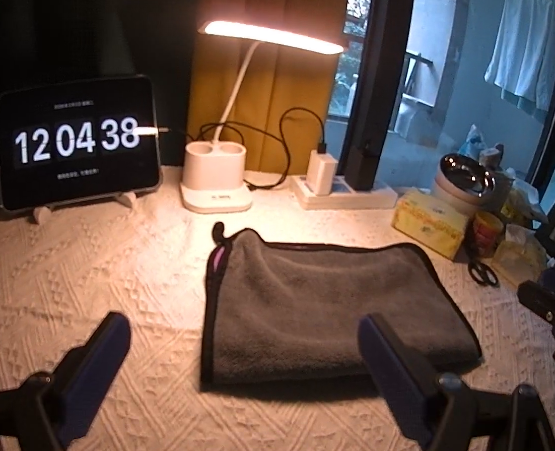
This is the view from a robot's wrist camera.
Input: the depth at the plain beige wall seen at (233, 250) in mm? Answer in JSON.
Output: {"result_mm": null}
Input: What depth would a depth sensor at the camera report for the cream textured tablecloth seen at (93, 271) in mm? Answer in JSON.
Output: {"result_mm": 286}
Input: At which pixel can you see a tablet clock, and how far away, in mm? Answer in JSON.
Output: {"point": [78, 150], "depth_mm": 357}
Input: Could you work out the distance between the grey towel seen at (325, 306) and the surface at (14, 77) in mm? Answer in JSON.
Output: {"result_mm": 565}
